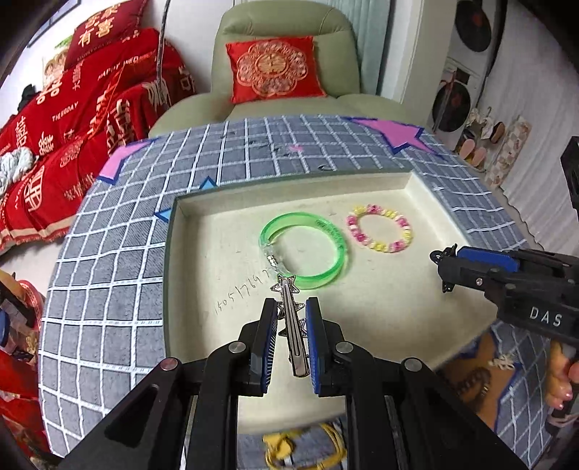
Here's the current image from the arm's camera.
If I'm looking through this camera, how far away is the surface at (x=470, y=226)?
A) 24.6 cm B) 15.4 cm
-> A
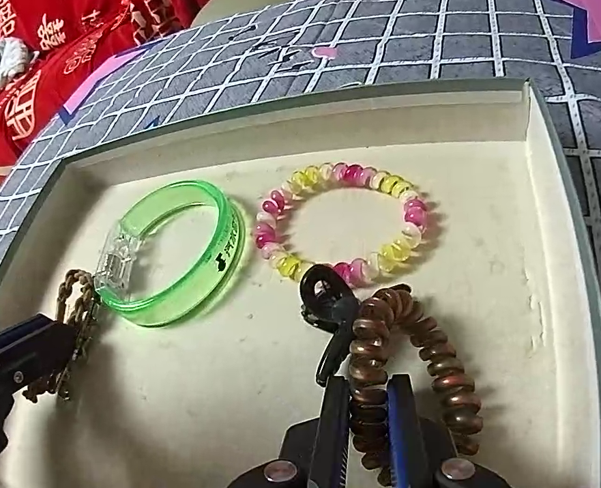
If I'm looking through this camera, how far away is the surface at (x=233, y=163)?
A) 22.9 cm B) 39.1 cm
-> A
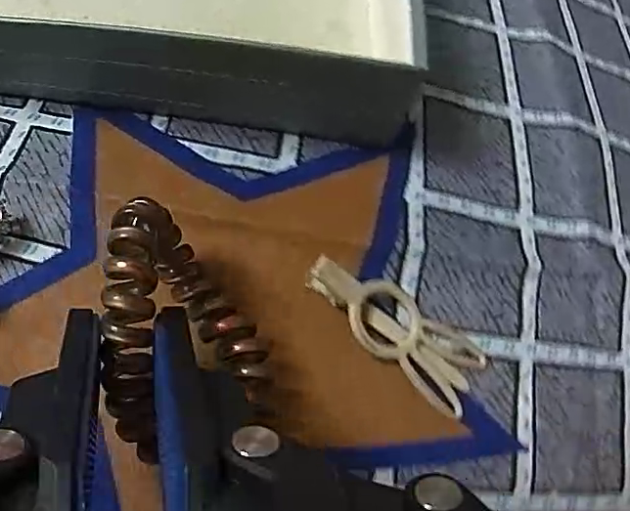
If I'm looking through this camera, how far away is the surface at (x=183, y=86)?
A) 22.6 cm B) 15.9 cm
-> B
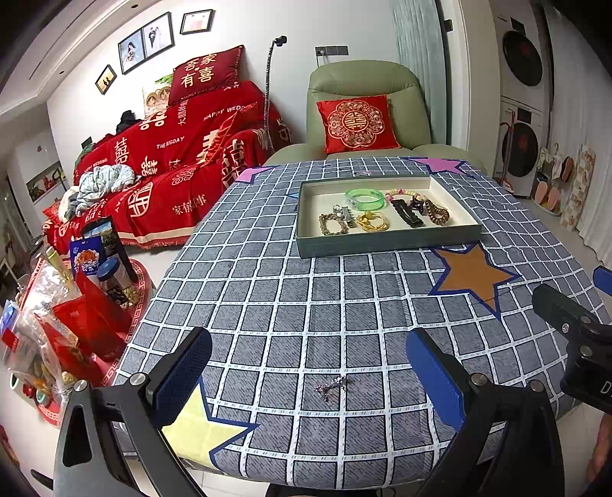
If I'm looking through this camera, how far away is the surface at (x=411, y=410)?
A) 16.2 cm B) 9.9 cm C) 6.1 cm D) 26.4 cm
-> A
